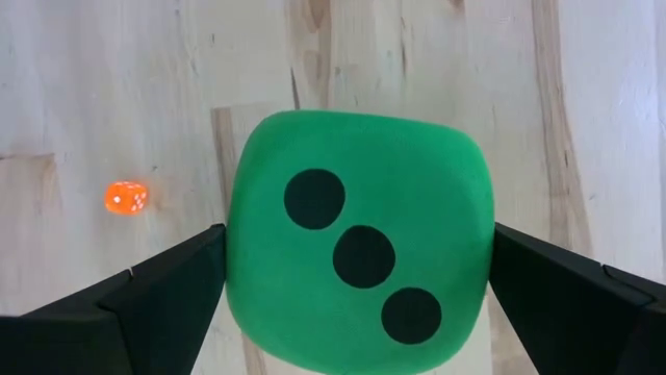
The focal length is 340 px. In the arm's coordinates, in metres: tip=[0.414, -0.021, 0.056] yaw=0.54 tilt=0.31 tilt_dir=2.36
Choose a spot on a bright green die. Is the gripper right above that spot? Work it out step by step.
Bright green die: pixel (358, 208)
Going straight down, the gripper lands at: (364, 244)
Gap right in the picture: about -0.001 m
Gap up in the picture: about 0.014 m
Picture right, in the arm's axes = (cos(yaw), sin(yaw)) = (cos(0.54), sin(0.54)) = (0.858, 0.514)
Picture up, in the arm's axes = (-sin(yaw), cos(yaw)) = (-0.514, 0.858)
Move = gap right * picture right + gap up * picture up = -0.001 * (0.858, 0.514) + 0.014 * (-0.514, 0.858) = (-0.008, 0.011) m
Goal = tip + move = (0.414, -0.021) + (-0.008, 0.011) = (0.406, -0.010) m
Length of the move = sqrt((-0.008)^2 + 0.011^2) = 0.014 m
Lined up (within 0.02 m)? 0.014 < 0.02, so yes
